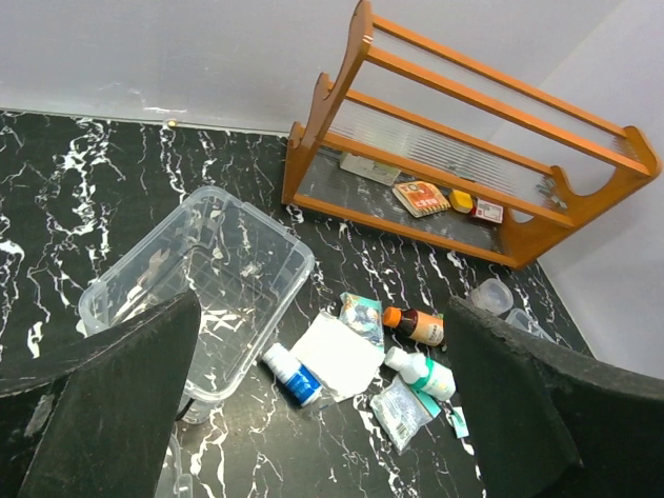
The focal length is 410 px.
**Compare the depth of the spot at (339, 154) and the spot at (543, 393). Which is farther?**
spot at (339, 154)

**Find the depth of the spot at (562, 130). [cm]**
56.5

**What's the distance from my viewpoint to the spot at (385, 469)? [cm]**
51.6

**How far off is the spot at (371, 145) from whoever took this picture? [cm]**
60.4

